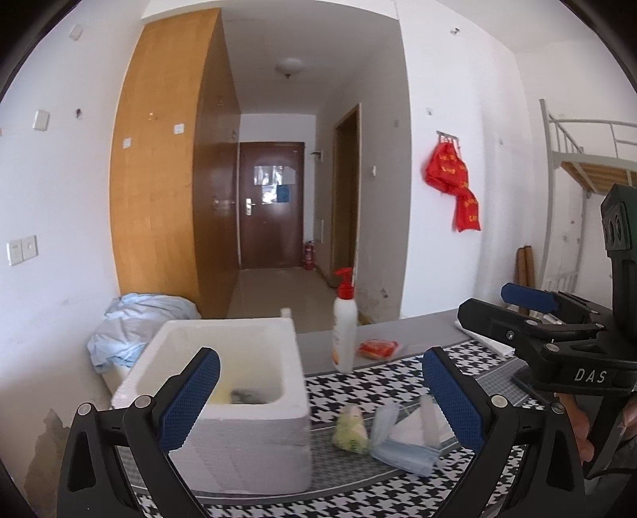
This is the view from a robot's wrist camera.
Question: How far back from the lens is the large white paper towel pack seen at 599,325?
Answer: not found

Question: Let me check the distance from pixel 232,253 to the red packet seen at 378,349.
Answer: approximately 275.6 centimetres

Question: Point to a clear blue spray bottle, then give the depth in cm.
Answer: clear blue spray bottle not found

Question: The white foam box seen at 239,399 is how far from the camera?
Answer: approximately 31.2 centimetres

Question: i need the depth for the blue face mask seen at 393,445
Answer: approximately 24.4 centimetres

